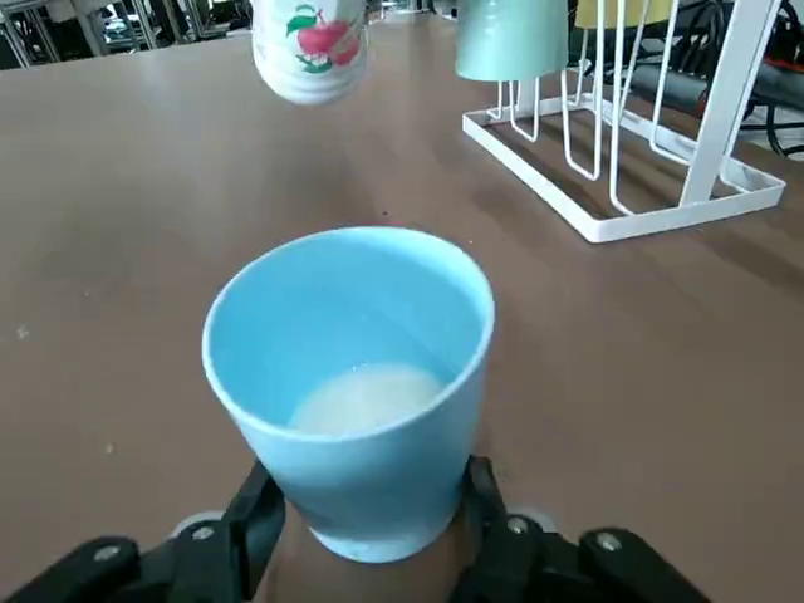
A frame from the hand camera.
Question: What lateral offset separates the rack at <628, 163> from the gripper's fingertips?
Answer: Right 179 mm

Question: In which direction and by how much should the end effector translate sideways to align with the blue cup at <364, 391>?
Answer: Left 4 mm

Question: Along the tool's pointing axis, how far past the tip is the blue cup at <364, 391>?
Answer: 8 mm

